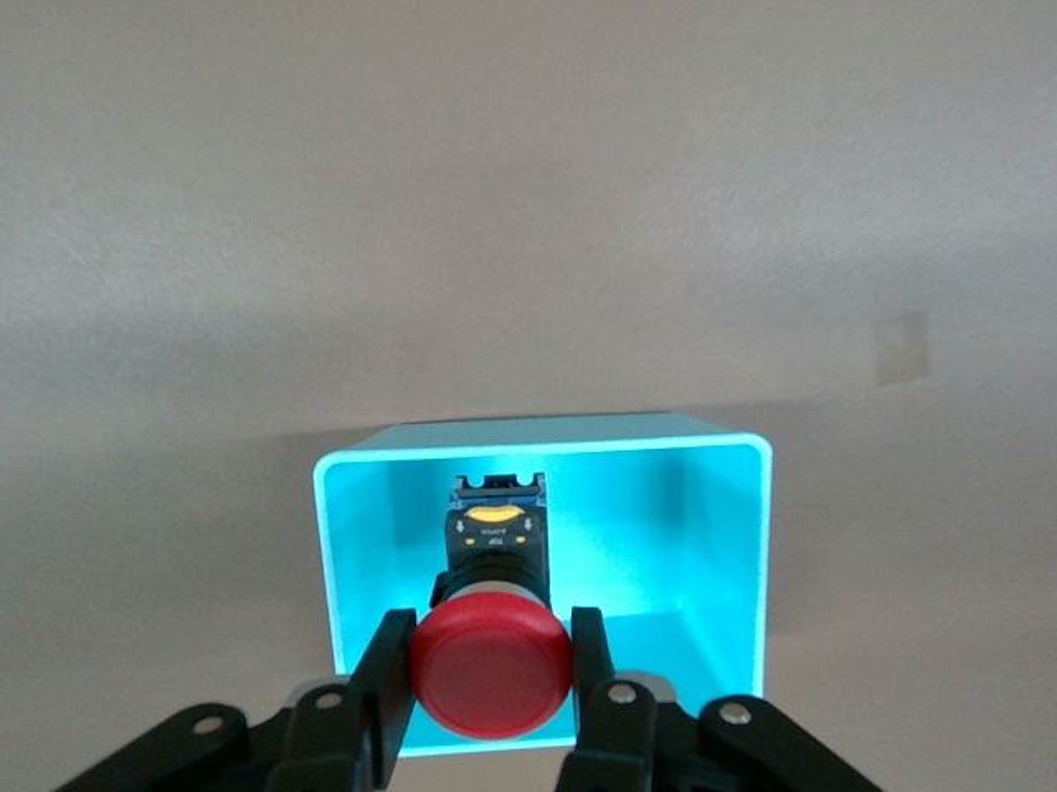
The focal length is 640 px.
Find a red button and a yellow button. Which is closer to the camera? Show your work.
Red button: at (489, 650), depth: about 13.6 cm
Yellow button: at (483, 512), depth: about 17.1 cm
Depths: 13.6 < 17.1
Closer to the camera: red button
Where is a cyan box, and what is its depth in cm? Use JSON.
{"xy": [658, 495], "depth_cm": 27.6}
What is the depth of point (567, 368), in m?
0.265
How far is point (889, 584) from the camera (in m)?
0.292
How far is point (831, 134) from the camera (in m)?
0.254
